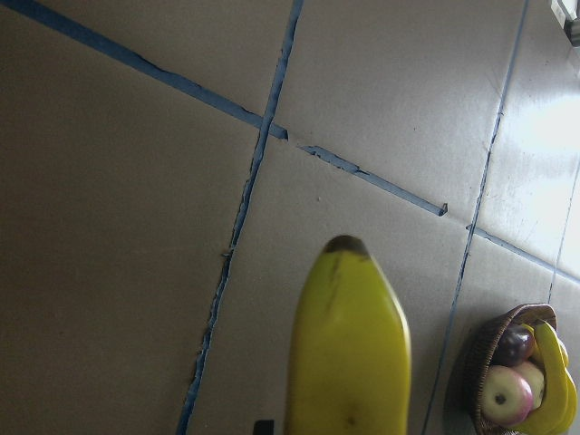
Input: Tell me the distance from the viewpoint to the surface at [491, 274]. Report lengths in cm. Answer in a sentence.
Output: The surface at [491, 274] appears at a camera distance of 67.0cm.
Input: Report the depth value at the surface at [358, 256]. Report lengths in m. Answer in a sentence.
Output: The estimated depth of the surface at [358, 256] from the camera is 0.138m.
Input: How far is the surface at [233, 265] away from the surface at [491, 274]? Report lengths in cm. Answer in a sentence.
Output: The surface at [233, 265] and the surface at [491, 274] sit about 49.2cm from each other.
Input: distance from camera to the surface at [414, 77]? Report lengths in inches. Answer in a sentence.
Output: From the viewpoint of this photo, the surface at [414, 77] is 18.6in away.
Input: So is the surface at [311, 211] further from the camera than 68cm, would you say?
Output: nope
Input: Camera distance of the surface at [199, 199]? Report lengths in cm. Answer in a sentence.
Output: The surface at [199, 199] appears at a camera distance of 31.8cm.
